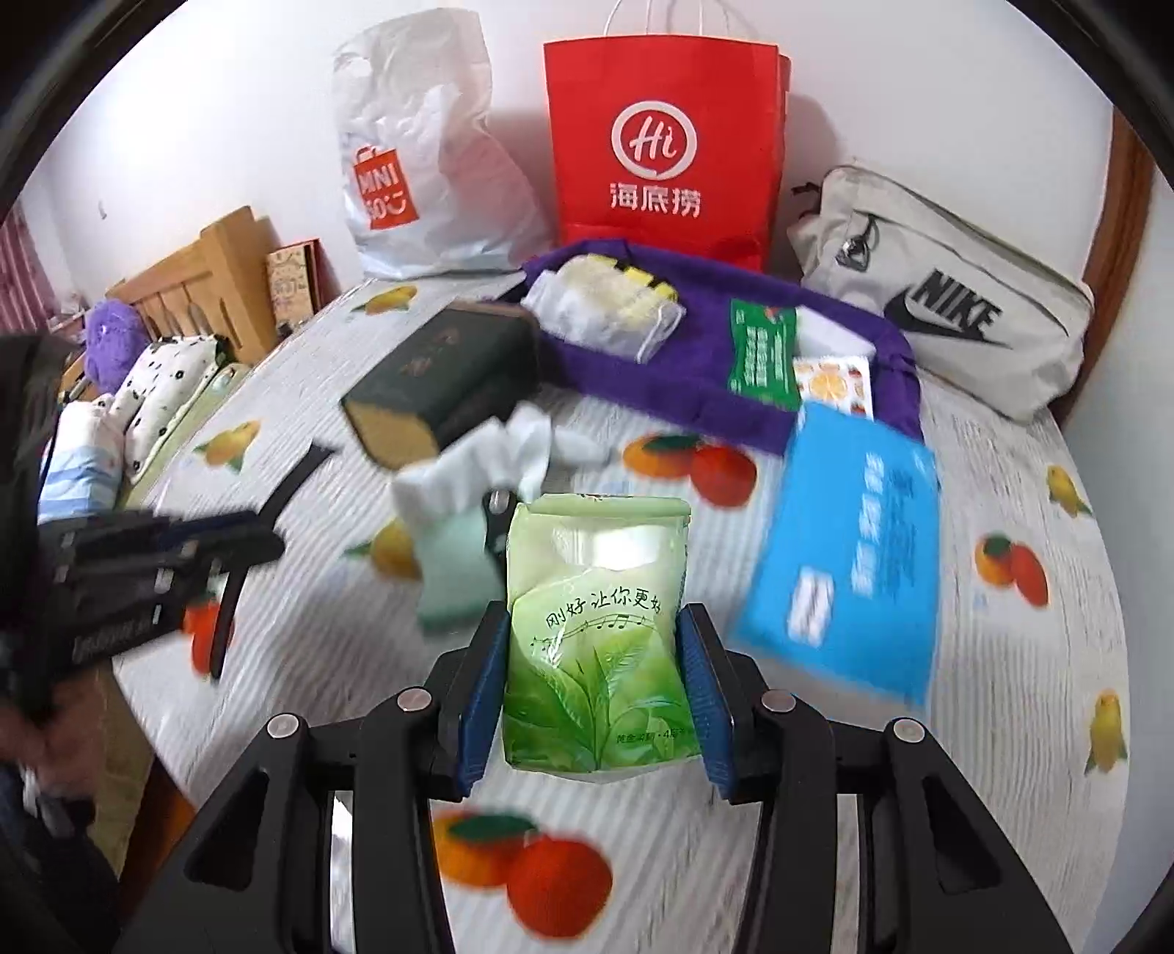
- For a 2 cm opening, is the green tissue pack seen at (593, 568) narrow enough?
- No
- Depth estimate for the green tissue pack seen at (593, 568), please. Report lengths in centimetres.
- 11.3 cm
- Seen from the camera, which is farther off, the blue tissue pack seen at (841, 597) or the purple fabric tray?
- The purple fabric tray
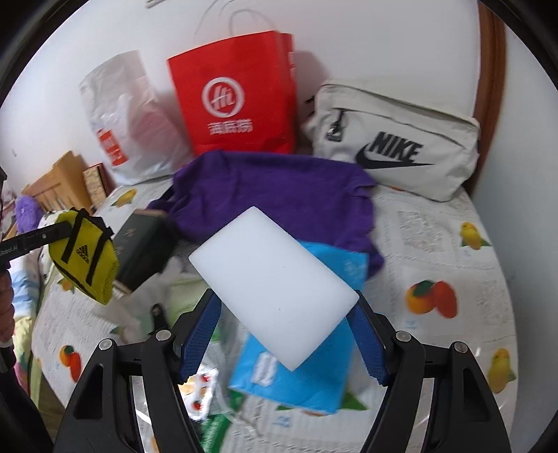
- For a 2 cm opening, is the white foam block narrow enough?
- No
- Depth estimate for the white foam block, please. Report lengths in centimetres.
- 9.9 cm
- Seen from the camera, which is farther off, the blue tissue pack or the purple towel seen at (318, 200)?
- The purple towel
